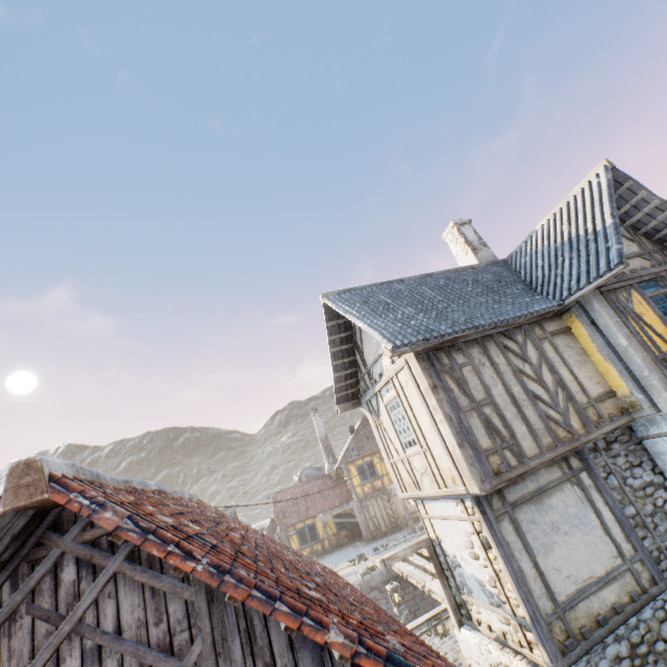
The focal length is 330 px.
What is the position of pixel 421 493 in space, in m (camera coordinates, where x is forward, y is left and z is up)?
(8.34, -2.20, -4.00)

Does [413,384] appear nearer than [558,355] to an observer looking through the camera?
Yes

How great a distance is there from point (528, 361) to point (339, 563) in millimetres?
21684

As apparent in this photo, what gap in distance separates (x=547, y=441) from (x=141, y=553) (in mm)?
7432

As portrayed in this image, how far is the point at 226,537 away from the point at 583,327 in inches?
357

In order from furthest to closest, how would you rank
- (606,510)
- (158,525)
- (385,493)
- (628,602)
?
(385,493) → (606,510) → (628,602) → (158,525)

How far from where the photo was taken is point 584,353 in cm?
836

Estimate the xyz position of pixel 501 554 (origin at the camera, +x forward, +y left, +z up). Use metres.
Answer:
(6.37, -3.21, -4.23)

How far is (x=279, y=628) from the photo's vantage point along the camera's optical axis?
289 centimetres

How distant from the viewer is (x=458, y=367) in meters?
7.36

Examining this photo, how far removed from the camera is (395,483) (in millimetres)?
9805

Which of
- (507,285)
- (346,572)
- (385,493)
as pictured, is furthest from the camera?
(385,493)

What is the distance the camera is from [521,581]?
6.20m

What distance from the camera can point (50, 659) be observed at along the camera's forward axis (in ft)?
8.32

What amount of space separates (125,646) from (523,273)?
472 inches

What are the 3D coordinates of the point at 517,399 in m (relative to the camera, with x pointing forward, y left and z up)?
(7.34, -4.05, -1.46)

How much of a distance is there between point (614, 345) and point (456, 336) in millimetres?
3965

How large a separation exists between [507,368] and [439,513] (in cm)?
393

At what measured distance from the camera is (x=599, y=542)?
6.86 metres

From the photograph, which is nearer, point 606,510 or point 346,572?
point 606,510

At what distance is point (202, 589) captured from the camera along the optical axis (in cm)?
288

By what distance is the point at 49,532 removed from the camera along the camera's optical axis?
2852mm

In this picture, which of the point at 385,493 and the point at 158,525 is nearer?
the point at 158,525
